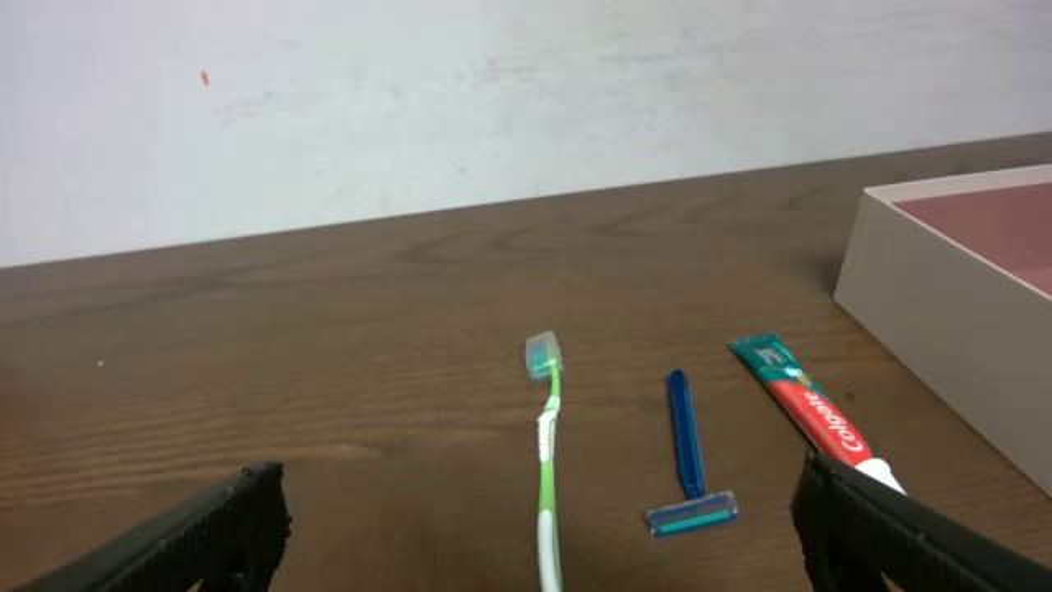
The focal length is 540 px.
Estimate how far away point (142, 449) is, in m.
0.34
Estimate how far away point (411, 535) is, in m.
0.27
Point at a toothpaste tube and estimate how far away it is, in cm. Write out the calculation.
Pixel: (834, 436)
Endpoints: (802, 430), (832, 404)
Apparent size = sqrt((832 - 802)^2 + (430 - 404)^2) = 40 px
Physical size ≈ 2.2 cm
Depth = focal length * physical size / apparent size = 540 * 2.2 / 40 = 29.7 cm
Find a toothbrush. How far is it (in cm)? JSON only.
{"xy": [543, 346], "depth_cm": 37.4}
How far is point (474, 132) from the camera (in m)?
0.57
